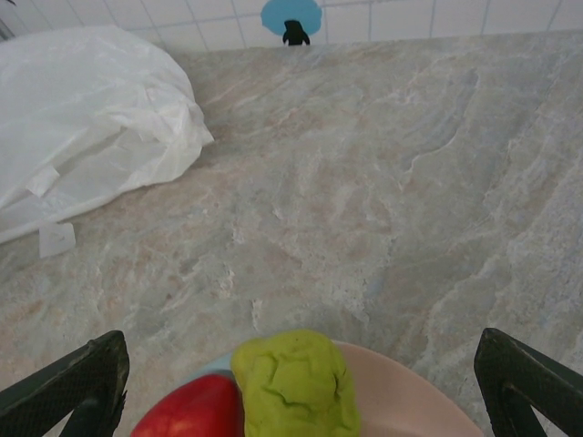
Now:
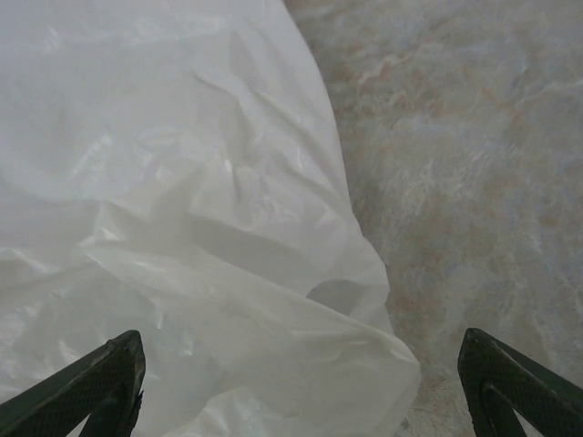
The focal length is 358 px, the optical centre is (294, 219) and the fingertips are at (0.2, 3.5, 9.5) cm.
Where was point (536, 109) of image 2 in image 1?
[370, 112]
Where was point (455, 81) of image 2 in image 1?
[327, 110]
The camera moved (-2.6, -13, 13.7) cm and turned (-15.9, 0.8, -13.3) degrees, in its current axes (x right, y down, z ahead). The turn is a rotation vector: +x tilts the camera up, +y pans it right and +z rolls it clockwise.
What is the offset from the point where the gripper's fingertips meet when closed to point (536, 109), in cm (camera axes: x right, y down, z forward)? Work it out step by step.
Same point in image 1: (370, 112)
Lens distortion: small
With the camera's turn undone = (370, 112) rotated by (15.9, -0.8, 13.3) degrees = (412, 16)
Disparity in x = 412 - 536 = -124 px
Pixels from centre = 412 - 294 = 118 px
Depth = (focal length × move right - pixels from centre × move ahead) / disparity = (358 × (-2.6) - 118 × 13.7) / (-124) = (-930.8 - 1616.6) / (-124) = -2547.4 / (-124) = 20.5 cm
Right of the camera ≈ 14.1 cm
Down from the camera ≈ -6.4 cm
From the fingertips = (right, down, depth) - fingertips = (14.1, -6.4, 20.5) - (0.2, 3.5, 9.5) = (13.9, -9.9, 11.0) cm
Between the fingers? no
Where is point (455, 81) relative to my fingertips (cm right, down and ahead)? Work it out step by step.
Same point in image 1: (327, 110)
Lens distortion: small
With the camera's turn undone = (327, 110) rotated by (15.9, -0.8, 13.3) degrees = (366, 1)
Disparity in x = 366 - 455 = -89 px
Pixels from centre = 366 - 294 = 72 px
Depth = (focal length × move right - pixels from centre × move ahead) / disparity = (358 × (-2.6) - 72 × 13.7) / (-89) = (-930.8 - 986.4) / (-89) = -1917.2 / (-89) = 21.5 cm
Right of the camera = (x - centre x) × depth / focal length = (455 - 294) × 21.5 / 358 = 9.7 cm
Down from the camera = (y - centre y) × depth / focal length = (81 - 219) × 21.5 / 358 = -8.3 cm
From the fingertips = (right, down, depth) - fingertips = (9.7, -8.3, 21.5) - (0.2, 3.5, 9.5) = (9.5, -11.8, 12.0) cm
Between the fingers? no
